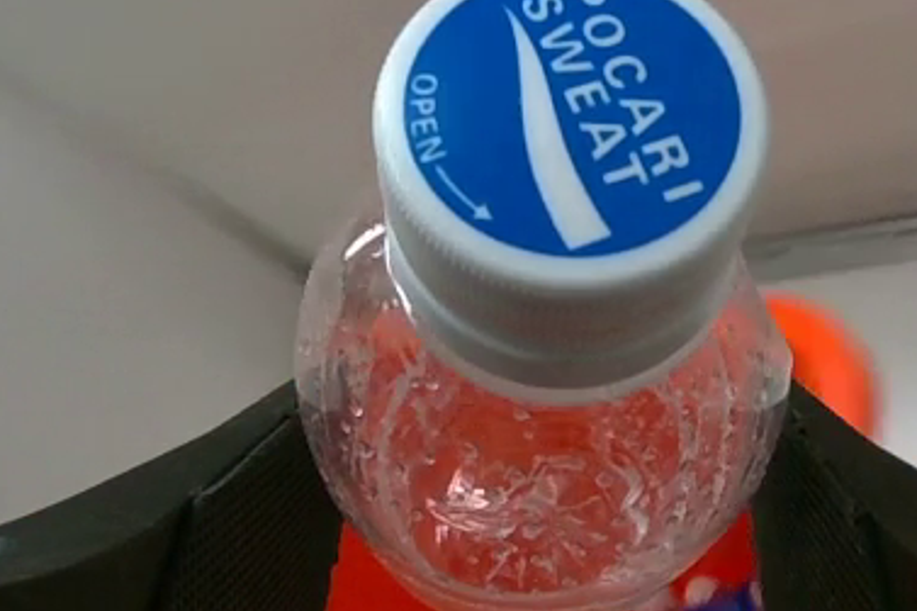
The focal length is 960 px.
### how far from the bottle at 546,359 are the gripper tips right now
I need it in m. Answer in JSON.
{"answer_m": 0.065}

